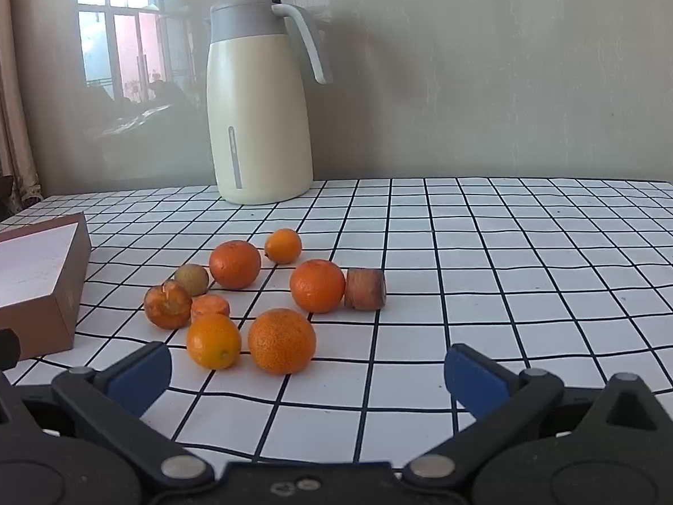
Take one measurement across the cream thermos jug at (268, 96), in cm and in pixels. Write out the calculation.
Physical size ≈ 13.0 cm
Opposite edges: (205, 96), (306, 96)
Size in pixels = 306 − 205 = 101 px
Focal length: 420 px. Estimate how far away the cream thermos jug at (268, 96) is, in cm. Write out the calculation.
Distance = focal length × physical size ÷ size in pixels = 420 × 13.0 ÷ 101 = 54.1 cm
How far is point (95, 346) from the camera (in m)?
0.277
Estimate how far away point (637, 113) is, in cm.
49.8
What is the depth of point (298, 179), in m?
0.548
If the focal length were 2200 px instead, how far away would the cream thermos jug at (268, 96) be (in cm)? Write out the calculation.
Distance = focal length × physical size ÷ size in pixels = 2200 × 13.0 ÷ 101 = 283.2 cm
